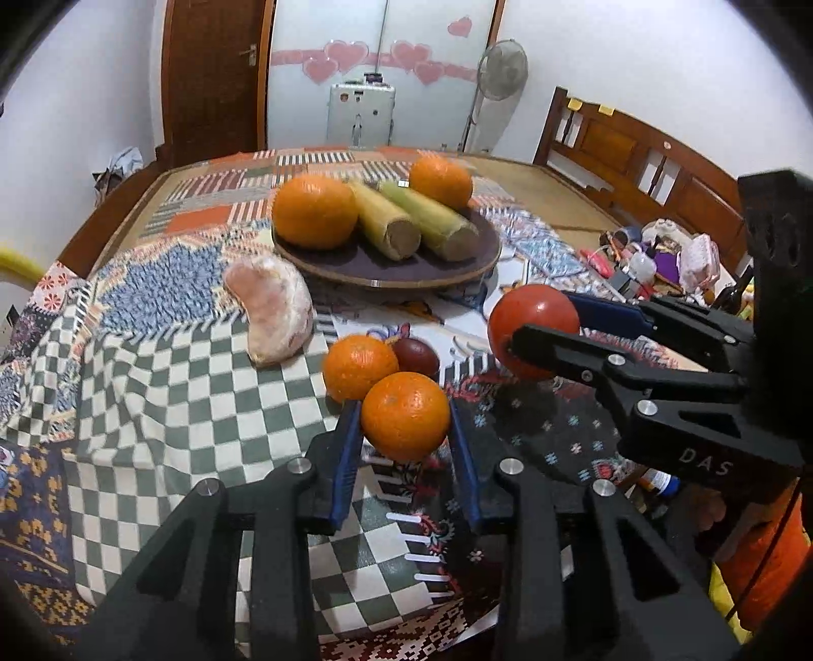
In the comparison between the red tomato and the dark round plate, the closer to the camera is the red tomato.
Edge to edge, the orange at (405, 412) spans 3.2cm.
